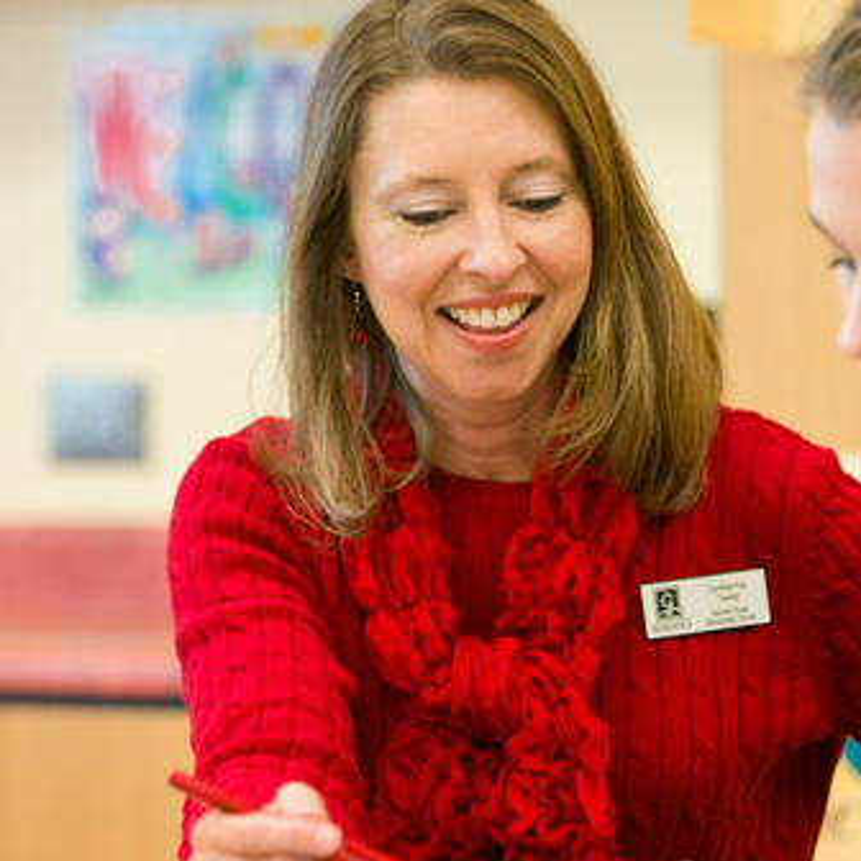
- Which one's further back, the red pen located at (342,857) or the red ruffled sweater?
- When the red pen located at (342,857) and the red ruffled sweater are compared by camera distance, the farther is the red ruffled sweater.
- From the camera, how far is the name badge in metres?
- From where the picture was taken, the name badge is about 1.78 metres away.
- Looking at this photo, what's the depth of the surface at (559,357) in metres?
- In camera coordinates, the surface at (559,357) has a depth of 1.82 metres.
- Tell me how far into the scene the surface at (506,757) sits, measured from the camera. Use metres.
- The distance between the lens and the surface at (506,757) is 1.71 metres.
